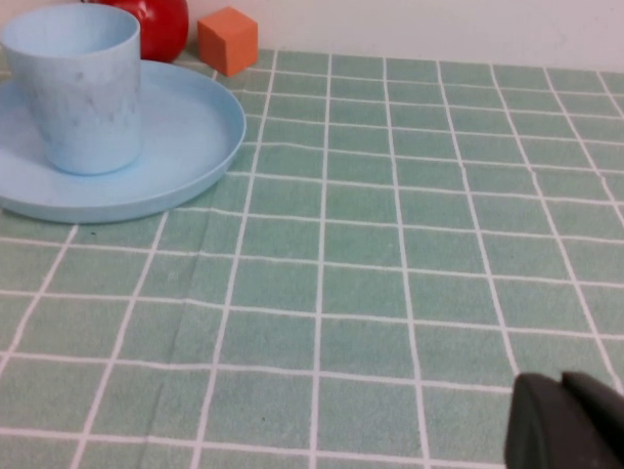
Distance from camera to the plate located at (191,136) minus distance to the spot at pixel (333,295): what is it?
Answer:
about 10.6 centimeters
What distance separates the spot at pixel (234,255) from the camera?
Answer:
about 36.2 centimeters
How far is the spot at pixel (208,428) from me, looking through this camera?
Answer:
about 27.7 centimeters
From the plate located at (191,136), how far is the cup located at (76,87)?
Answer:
about 11.1 centimeters
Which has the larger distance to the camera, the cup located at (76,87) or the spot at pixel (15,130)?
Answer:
the spot at pixel (15,130)
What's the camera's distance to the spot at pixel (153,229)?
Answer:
about 37.4 centimeters
